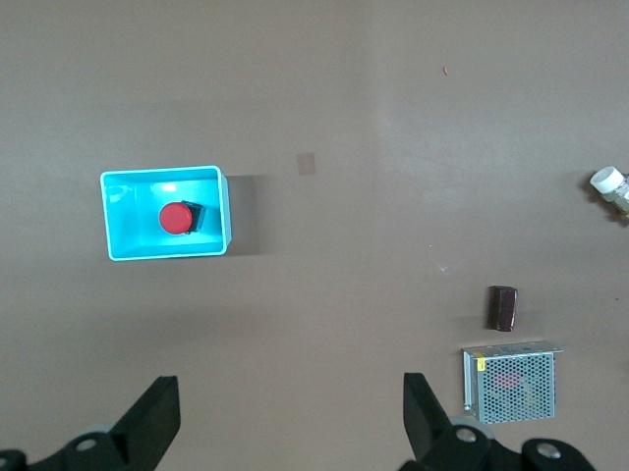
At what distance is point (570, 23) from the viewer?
51.9 cm

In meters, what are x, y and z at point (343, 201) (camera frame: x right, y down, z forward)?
(0.036, -0.053, 0.533)

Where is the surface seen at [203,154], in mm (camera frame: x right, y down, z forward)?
(-156, -117, 520)

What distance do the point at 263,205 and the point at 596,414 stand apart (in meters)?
0.592

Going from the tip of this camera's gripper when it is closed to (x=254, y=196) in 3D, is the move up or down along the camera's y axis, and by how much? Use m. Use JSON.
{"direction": "up", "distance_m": 0.122}

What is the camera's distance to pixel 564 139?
535mm

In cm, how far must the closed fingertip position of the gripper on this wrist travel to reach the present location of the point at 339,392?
42.9

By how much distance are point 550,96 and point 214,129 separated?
0.469 metres

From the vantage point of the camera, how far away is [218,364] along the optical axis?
0.549 metres

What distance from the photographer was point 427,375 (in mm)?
562

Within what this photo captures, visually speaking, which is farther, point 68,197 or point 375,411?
point 375,411

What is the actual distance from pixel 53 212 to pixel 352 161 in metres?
0.418

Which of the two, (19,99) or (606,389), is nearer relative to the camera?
(19,99)

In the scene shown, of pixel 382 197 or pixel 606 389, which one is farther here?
pixel 606 389

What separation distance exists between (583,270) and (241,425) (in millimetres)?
553

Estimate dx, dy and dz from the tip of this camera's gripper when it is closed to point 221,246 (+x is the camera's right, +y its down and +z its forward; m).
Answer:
(-0.113, -0.053, 0.326)

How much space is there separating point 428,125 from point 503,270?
0.236 metres

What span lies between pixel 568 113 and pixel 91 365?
30.21 inches

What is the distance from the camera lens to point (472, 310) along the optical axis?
555 mm

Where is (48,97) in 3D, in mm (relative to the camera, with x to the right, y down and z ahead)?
(-360, -191, 506)

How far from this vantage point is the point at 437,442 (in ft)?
0.347

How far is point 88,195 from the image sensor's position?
520 millimetres

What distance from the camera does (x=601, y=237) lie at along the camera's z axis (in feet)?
1.806

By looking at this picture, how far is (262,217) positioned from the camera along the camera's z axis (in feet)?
1.743

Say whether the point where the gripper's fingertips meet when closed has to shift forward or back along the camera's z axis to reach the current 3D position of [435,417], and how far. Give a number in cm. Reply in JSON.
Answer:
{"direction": "back", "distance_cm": 4.8}
